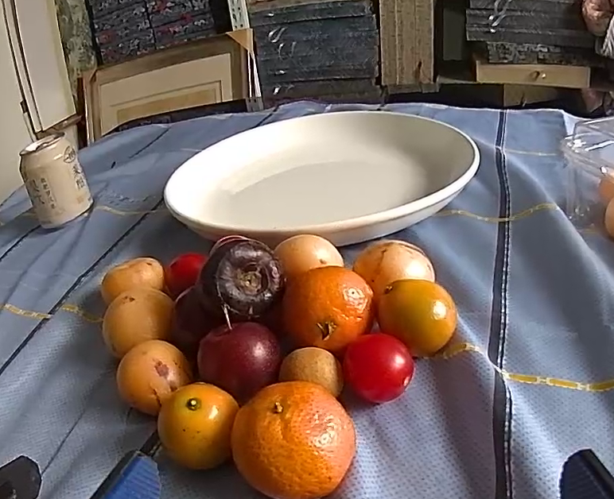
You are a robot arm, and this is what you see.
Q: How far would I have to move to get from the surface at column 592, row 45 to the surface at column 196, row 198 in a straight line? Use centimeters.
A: about 133.2 cm
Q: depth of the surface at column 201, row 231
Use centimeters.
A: about 33.6 cm
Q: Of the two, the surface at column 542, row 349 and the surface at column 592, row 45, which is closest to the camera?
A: the surface at column 542, row 349
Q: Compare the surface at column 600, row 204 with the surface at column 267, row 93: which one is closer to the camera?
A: the surface at column 600, row 204
